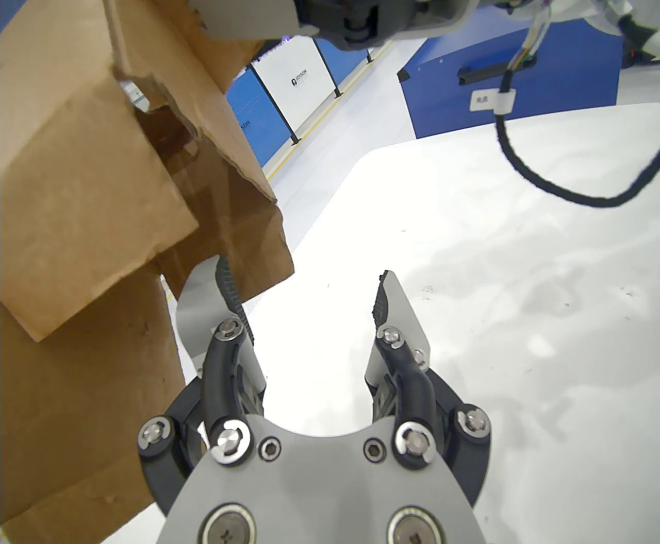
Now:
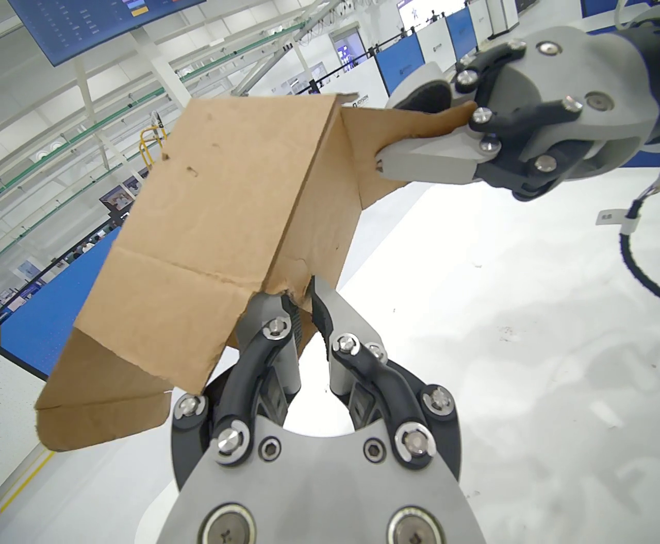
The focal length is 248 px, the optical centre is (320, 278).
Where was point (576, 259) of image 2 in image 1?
[491, 210]
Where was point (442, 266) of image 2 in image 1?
[371, 235]
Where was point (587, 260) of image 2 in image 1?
[501, 210]
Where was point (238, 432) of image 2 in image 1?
on the gripper
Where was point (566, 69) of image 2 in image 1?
out of view
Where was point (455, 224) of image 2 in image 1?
[383, 191]
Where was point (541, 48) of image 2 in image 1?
out of view
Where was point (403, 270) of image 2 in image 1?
[336, 244]
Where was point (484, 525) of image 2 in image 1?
hidden
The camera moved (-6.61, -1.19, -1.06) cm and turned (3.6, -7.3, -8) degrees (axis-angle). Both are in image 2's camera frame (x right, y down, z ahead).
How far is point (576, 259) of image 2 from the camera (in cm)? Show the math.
Same point in image 1: (491, 210)
Lens distortion: too large to triangulate
Estimated depth ~ 32.9 cm
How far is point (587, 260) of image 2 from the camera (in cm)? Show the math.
Same point in image 1: (501, 210)
Lens distortion: too large to triangulate
Estimated depth ~ 32.0 cm
